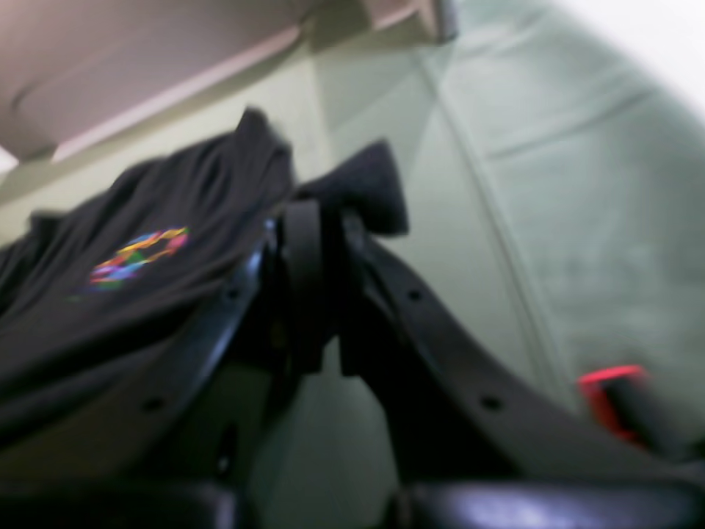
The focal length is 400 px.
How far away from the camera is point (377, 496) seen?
0.869 ft

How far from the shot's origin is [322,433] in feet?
0.98

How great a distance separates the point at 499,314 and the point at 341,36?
52.5cm

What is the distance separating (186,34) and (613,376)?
30.35 inches

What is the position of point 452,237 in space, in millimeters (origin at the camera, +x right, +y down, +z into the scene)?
(85, -23, 354)

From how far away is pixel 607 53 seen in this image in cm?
41.3

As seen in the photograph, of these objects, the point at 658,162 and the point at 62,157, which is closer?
the point at 658,162

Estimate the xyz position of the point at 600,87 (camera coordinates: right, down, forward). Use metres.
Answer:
(0.230, -0.165, 0.390)

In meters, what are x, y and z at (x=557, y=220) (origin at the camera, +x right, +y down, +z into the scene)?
(0.159, -0.035, 0.327)

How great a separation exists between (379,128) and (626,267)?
289 mm

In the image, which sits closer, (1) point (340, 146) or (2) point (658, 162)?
(2) point (658, 162)

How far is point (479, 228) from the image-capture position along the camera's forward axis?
1.140 ft

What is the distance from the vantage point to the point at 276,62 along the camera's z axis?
659 millimetres

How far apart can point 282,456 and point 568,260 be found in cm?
25.7

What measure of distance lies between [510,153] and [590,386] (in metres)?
0.22

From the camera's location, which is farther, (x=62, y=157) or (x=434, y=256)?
(x=62, y=157)

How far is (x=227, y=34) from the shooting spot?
2.258 ft

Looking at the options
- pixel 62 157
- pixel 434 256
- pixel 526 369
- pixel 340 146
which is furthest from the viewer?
pixel 62 157

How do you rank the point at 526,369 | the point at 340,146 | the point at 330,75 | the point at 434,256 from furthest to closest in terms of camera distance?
the point at 330,75
the point at 340,146
the point at 434,256
the point at 526,369

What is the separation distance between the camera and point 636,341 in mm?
263

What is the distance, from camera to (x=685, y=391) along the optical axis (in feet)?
0.79

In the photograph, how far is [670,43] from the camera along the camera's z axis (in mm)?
398

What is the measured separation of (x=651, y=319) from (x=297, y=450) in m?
0.25
